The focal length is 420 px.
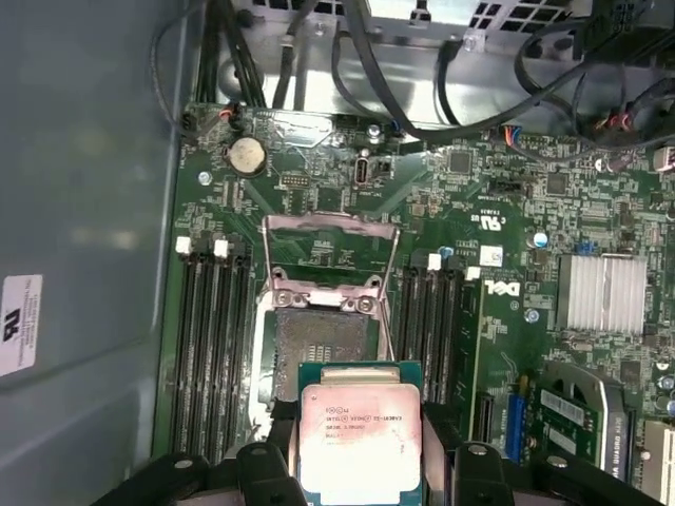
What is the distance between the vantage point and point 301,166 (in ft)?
0.796

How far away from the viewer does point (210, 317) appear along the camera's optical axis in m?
0.239

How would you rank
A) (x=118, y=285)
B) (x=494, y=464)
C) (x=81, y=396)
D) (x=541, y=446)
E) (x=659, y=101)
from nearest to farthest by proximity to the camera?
(x=494, y=464), (x=81, y=396), (x=118, y=285), (x=541, y=446), (x=659, y=101)

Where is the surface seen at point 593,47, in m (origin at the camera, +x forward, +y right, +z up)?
(0.192, 0.120, 0.098)

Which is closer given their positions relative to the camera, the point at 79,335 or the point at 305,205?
the point at 79,335

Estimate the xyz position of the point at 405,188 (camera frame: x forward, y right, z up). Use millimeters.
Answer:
(244, 41, 41)

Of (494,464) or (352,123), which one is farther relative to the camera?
(352,123)

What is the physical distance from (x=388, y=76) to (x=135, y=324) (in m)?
0.204

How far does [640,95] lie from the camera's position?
0.234 meters

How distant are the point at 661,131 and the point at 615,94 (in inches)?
1.43

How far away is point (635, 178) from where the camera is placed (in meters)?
0.245

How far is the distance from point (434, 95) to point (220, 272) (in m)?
0.168

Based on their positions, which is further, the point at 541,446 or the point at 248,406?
the point at 248,406

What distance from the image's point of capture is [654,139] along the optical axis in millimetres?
237

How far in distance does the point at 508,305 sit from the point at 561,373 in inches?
1.98

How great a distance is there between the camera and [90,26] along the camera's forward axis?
5.80 inches

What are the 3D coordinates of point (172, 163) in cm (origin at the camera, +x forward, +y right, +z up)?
(23.6, -9.3, 5.4)

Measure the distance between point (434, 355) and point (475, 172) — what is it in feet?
0.358

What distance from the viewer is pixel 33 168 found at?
0.413 feet

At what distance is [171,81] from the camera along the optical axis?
22.6 centimetres

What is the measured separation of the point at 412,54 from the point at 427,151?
0.067m

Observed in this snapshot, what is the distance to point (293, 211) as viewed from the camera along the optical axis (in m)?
0.242

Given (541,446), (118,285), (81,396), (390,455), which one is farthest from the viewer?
(541,446)
